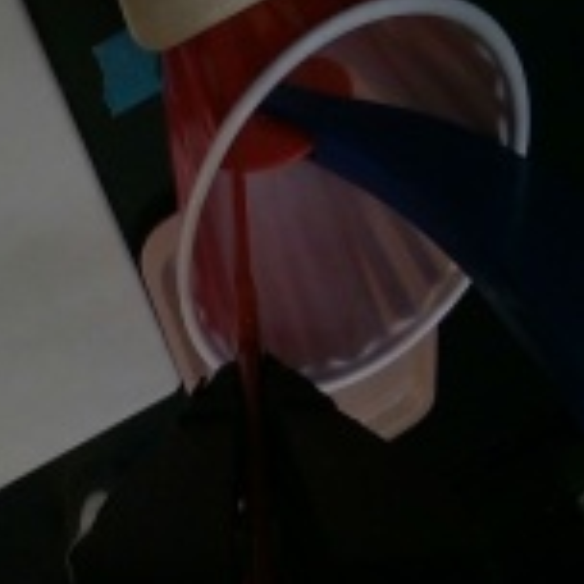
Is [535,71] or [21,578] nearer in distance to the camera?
[535,71]

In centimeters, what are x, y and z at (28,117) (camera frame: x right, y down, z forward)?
(-10.7, -5.3, 23.4)

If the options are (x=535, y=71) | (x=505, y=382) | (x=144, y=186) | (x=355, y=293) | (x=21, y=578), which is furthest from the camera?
(x=505, y=382)

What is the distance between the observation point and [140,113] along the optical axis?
255mm

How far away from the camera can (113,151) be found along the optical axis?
0.259m

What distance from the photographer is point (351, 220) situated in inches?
9.07

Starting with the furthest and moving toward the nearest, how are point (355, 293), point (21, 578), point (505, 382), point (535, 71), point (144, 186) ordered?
point (505, 382) > point (21, 578) > point (535, 71) > point (144, 186) > point (355, 293)

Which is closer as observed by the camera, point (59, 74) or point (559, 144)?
point (59, 74)

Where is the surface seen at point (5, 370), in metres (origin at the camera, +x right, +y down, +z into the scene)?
(-0.150, 0.031, 0.298)

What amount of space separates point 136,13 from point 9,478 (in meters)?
0.293

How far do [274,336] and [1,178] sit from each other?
0.128 m

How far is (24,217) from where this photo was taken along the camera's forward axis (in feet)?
0.843

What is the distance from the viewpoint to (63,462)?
1.164ft

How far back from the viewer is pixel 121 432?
0.359 m

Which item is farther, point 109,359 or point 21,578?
point 21,578

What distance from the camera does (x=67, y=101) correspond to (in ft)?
0.785

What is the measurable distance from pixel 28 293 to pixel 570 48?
0.291 meters

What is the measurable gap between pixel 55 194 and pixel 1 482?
161 mm

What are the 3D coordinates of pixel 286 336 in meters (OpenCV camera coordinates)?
(-0.003, 0.012, 0.222)

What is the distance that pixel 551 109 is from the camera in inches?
13.83

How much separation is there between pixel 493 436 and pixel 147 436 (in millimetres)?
320

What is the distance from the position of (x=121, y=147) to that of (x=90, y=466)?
6.89 inches

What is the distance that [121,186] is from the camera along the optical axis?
27.0 centimetres
